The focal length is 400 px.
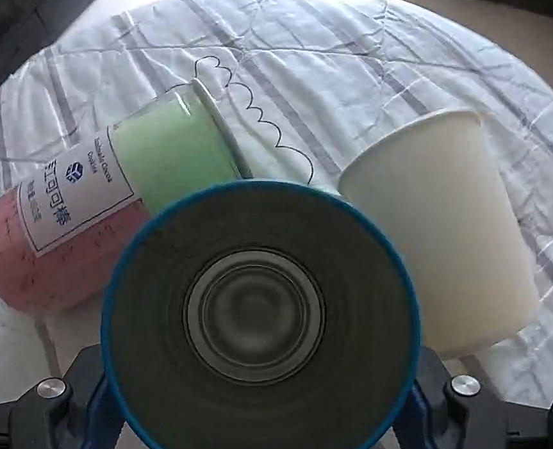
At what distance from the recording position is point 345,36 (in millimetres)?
247

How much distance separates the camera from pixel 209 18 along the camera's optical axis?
270 mm

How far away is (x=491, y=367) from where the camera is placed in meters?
0.158

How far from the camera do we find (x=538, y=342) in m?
0.158

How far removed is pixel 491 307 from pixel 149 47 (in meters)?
0.274

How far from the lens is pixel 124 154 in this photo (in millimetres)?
149

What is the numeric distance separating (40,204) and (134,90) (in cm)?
13.1

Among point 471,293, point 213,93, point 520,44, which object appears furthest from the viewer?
point 520,44

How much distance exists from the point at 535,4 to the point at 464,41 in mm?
1549

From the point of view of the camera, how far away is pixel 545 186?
0.189m

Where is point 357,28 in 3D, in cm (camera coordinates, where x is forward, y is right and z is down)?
(24.9, 5.9, -13.6)

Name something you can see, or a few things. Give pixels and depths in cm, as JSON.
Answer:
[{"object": "blue cup", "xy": [261, 336], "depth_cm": 9.0}, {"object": "white paper cup", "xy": [445, 229], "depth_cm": 13.4}]

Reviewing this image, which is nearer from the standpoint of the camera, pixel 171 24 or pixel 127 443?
pixel 127 443

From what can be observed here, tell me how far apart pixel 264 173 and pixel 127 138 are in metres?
0.081

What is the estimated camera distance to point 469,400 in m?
0.071

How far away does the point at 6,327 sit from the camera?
0.611 feet

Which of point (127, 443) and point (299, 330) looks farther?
point (127, 443)

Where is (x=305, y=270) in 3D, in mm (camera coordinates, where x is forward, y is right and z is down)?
(90, 7, 11)
